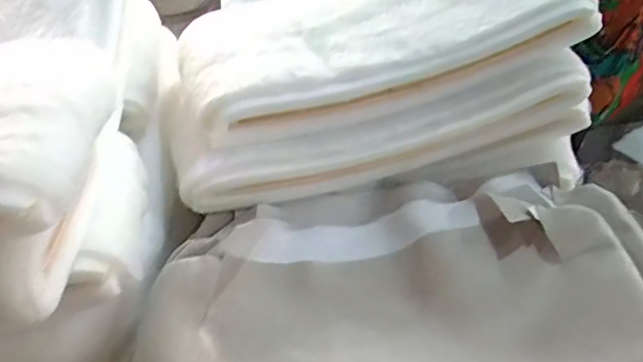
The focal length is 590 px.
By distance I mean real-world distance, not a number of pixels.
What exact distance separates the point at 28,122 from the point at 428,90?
38.4 centimetres

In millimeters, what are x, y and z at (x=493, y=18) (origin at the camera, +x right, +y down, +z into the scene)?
(186, -176, 620)

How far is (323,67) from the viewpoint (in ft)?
2.033

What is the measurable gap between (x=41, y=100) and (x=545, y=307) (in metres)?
0.444

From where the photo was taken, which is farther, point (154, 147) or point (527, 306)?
point (154, 147)

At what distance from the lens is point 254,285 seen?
1.886 ft

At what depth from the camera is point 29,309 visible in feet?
1.380

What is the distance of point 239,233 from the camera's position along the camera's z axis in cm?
58.3

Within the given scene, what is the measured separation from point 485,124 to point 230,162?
0.293 m

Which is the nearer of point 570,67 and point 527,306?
point 527,306

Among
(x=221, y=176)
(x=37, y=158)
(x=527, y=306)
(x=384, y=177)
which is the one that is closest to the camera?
(x=37, y=158)

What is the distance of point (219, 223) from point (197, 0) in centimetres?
55.6

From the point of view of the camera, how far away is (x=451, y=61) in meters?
0.629

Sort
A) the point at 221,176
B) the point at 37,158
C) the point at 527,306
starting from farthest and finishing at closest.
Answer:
the point at 221,176 > the point at 527,306 > the point at 37,158

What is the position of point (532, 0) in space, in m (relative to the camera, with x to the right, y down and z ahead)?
(0.235, -0.202, 0.639)

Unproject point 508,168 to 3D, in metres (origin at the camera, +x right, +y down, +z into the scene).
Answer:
(0.228, -0.015, 0.706)

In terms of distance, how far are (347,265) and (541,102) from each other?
0.958ft

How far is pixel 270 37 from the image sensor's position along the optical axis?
0.648m

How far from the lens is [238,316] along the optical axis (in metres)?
0.548

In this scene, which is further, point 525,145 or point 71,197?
point 525,145

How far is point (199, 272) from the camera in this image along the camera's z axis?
537 millimetres

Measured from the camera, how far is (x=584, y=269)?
0.525m

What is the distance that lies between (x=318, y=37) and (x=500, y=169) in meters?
0.270
